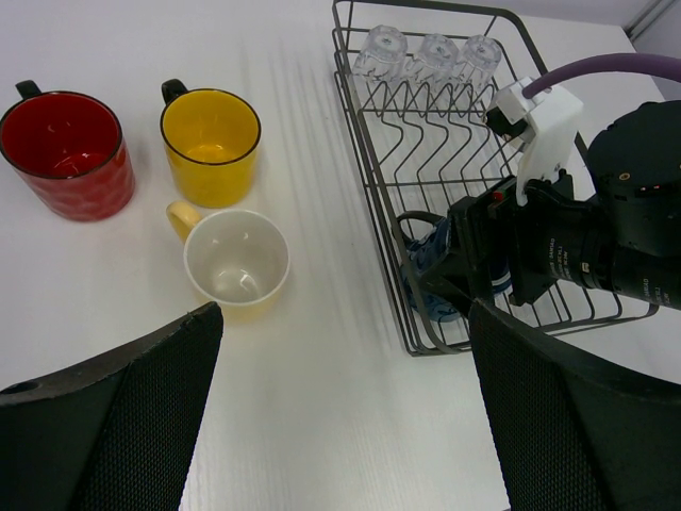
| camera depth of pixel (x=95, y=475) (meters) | 0.076 |
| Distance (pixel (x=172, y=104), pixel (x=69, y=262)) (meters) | 0.173 |
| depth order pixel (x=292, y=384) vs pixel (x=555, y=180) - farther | pixel (x=292, y=384) |
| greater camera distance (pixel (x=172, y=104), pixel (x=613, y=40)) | pixel (x=613, y=40) |
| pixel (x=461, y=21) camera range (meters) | 0.677 |
